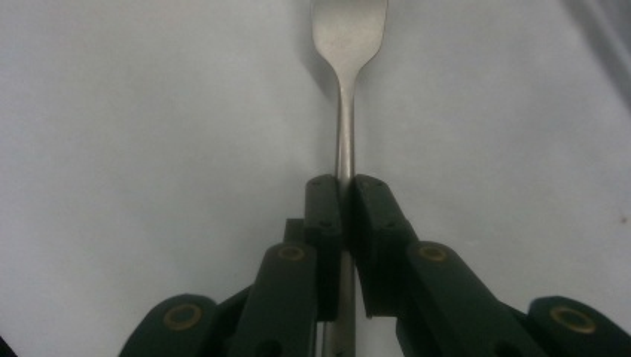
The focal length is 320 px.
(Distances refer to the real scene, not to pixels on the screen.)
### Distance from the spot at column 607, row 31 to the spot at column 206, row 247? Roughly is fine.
That's roughly 17 cm.

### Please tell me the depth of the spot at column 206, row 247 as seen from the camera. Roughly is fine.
12 cm, roughly.

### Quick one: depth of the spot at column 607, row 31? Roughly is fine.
The depth is 12 cm.

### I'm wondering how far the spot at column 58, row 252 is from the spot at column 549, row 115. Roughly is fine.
Around 19 cm.

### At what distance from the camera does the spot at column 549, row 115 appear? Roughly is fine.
Looks like 12 cm.

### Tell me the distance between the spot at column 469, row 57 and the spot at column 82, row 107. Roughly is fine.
It's about 14 cm.

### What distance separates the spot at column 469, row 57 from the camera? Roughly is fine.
I'd estimate 12 cm.

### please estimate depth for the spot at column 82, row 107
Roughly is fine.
12 cm or so.

